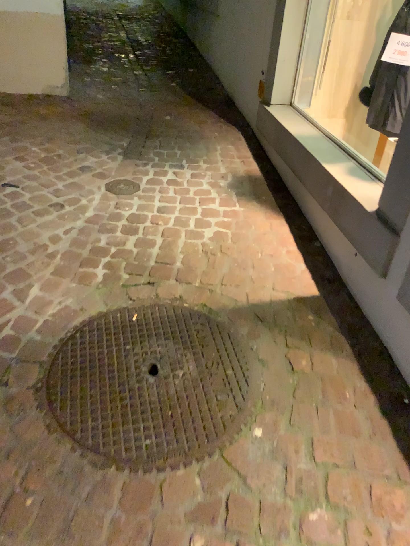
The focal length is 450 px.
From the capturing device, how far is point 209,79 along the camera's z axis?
4582 mm

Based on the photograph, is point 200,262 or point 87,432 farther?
point 200,262

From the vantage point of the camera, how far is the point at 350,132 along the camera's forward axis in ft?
11.0

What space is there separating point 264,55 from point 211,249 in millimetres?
1622

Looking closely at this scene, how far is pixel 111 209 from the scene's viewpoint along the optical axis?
2.38 metres

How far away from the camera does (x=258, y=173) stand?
288cm

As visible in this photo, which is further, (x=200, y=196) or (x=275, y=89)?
(x=275, y=89)

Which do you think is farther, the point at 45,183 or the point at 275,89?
the point at 275,89

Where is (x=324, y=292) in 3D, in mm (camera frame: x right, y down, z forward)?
(516, 108, 1944)

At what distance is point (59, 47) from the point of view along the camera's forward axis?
350cm

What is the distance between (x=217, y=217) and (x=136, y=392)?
117 centimetres

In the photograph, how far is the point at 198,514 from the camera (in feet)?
3.83

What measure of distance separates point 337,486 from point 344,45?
2.73m

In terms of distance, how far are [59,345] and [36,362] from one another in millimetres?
103

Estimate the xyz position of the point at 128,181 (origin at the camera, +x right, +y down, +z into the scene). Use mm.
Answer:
(-444, -502, 2650)

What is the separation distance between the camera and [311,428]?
1393 mm

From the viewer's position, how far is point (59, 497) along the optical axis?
118 cm

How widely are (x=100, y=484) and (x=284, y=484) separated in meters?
0.50

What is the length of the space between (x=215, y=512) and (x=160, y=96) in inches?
144

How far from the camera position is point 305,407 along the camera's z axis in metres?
1.46

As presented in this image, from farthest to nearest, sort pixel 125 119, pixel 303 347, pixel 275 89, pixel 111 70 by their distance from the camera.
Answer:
1. pixel 111 70
2. pixel 125 119
3. pixel 275 89
4. pixel 303 347

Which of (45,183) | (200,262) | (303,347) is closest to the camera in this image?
(303,347)

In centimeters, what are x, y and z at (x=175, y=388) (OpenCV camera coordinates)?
(-10, 40, 149)
